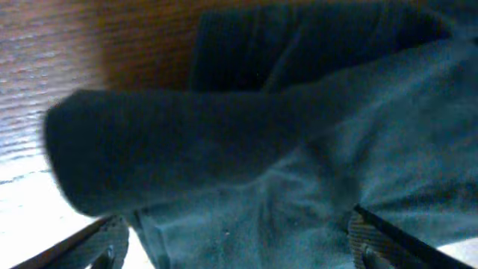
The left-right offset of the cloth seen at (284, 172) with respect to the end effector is 2cm to the right.
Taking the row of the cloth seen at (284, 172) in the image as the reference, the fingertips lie below it.
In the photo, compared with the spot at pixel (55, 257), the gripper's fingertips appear higher.
